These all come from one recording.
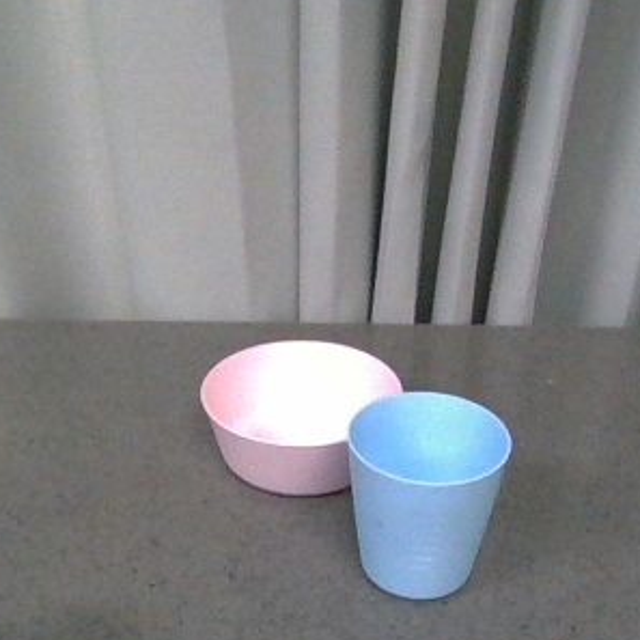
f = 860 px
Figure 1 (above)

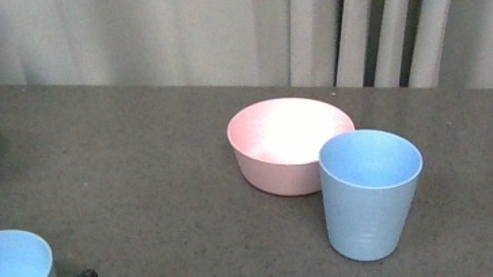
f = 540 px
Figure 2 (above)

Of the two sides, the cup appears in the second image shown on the right.
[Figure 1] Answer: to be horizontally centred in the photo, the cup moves left.
